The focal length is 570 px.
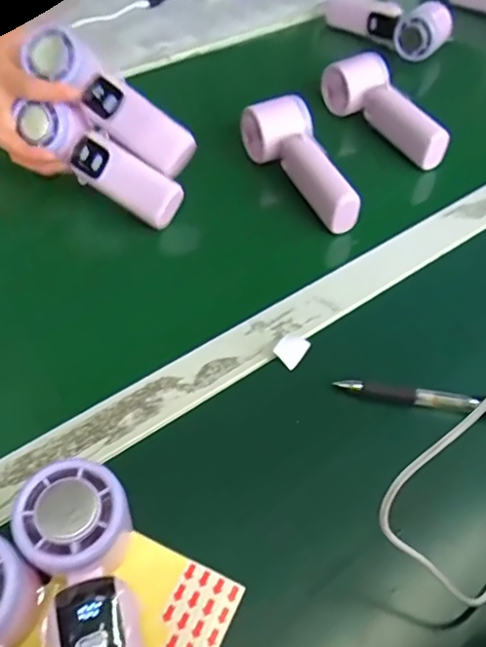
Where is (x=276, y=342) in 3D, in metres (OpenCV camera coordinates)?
(0.025, 0.014, 0.428)

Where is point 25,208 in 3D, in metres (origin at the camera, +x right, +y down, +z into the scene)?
(-0.235, -0.125, 0.619)

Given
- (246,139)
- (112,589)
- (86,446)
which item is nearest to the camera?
(112,589)

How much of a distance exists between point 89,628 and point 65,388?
378 millimetres

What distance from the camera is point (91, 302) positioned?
61.8 centimetres

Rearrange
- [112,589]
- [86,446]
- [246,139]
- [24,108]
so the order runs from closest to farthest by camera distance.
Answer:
[112,589] < [86,446] < [24,108] < [246,139]

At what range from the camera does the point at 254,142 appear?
574 mm

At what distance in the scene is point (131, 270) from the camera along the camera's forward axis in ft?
2.00

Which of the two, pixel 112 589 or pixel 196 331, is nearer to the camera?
pixel 112 589

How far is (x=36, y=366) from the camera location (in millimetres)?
616

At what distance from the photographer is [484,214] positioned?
1.766 ft

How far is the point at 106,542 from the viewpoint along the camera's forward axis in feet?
0.94

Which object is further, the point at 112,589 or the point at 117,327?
the point at 117,327

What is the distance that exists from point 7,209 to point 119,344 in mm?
189

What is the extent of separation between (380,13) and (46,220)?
52.2 centimetres

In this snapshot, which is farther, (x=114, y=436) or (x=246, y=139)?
(x=246, y=139)

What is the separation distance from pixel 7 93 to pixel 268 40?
14.75 inches

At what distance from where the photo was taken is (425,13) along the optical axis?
73.9 centimetres

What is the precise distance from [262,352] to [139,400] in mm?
96

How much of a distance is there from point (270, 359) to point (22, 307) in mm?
326

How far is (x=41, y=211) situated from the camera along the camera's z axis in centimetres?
61.8

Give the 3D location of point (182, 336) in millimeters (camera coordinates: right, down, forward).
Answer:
(-65, 14, 616)

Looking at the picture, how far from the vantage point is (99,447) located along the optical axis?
1.222ft
